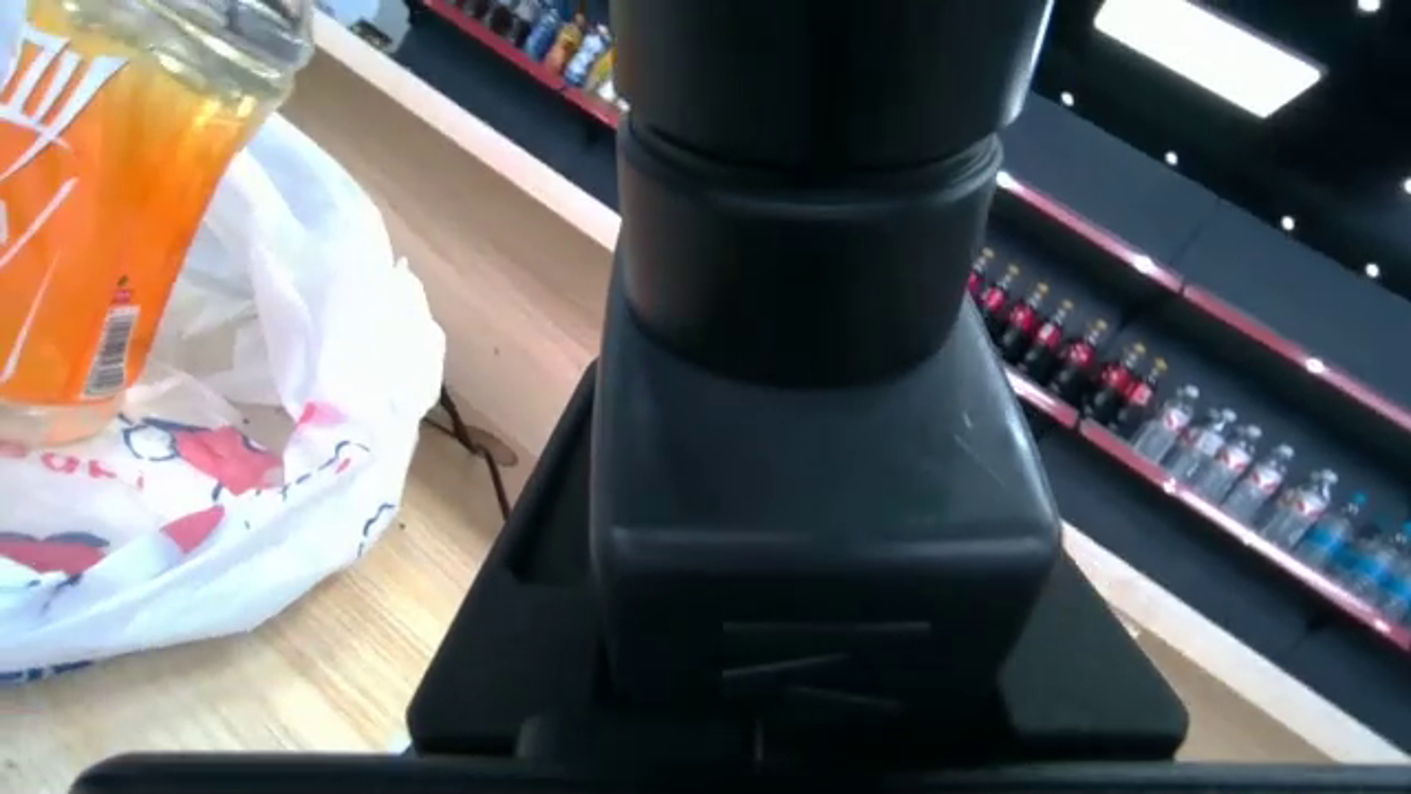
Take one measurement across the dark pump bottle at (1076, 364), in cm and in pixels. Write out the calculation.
Real size ~ 20.6 cm
Edge pixels: (1063, 397), (1094, 320)
Size in the image = sqrt((1094 - 1063)**2 + (397 - 320)**2) = 83 px
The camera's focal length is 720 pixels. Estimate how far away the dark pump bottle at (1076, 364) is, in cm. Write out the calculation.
Depth = focal length * real size / size in the image = 720 * 20.6 / 83 = 178.7 cm
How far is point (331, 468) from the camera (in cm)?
27.5
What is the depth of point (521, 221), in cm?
50.2
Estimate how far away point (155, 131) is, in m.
0.220
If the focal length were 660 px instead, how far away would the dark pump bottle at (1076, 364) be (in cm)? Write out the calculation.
Depth = focal length * real size / size in the image = 660 * 20.6 / 83 = 163.8 cm
